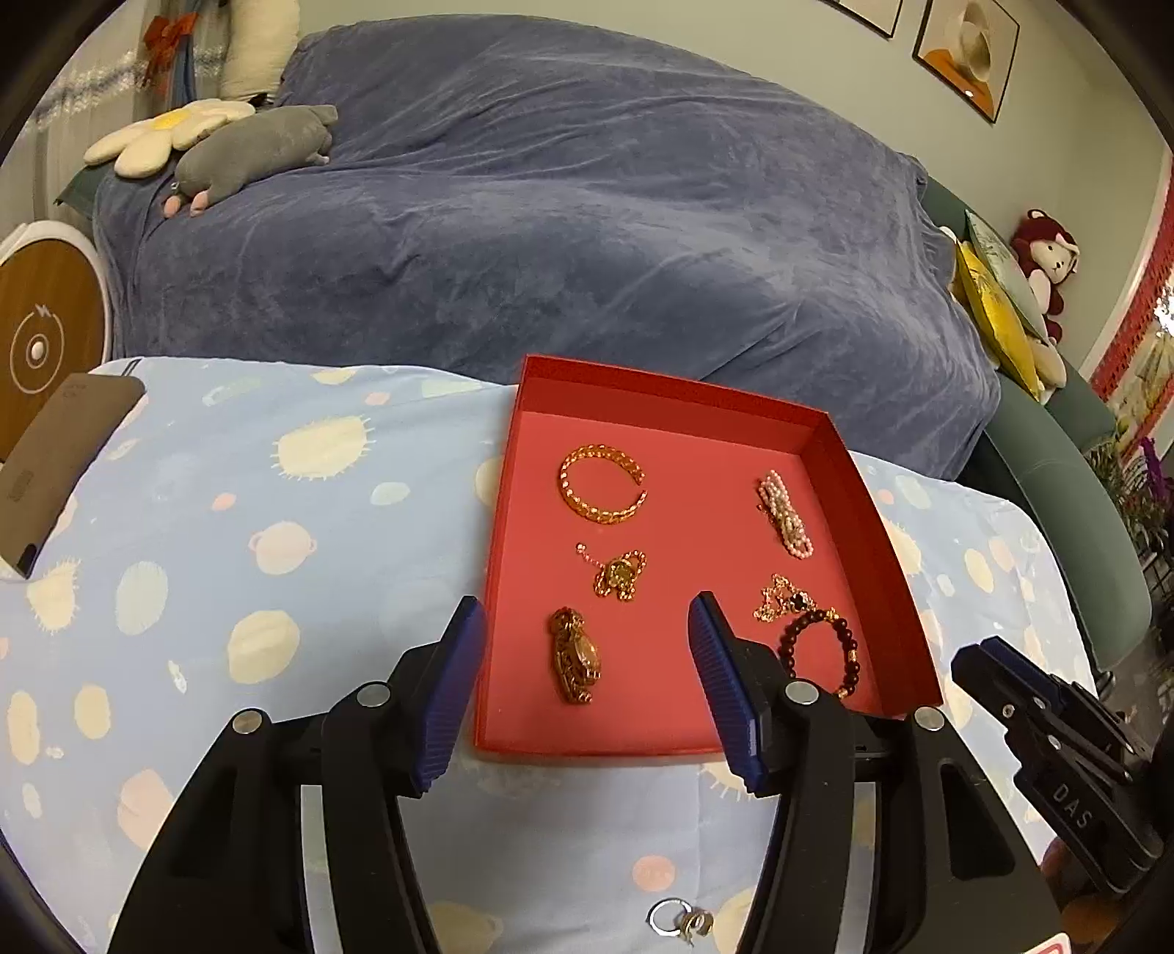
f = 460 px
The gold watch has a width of 22 millimetres.
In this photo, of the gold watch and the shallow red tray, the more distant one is the shallow red tray.
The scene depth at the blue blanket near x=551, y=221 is 653 millimetres.
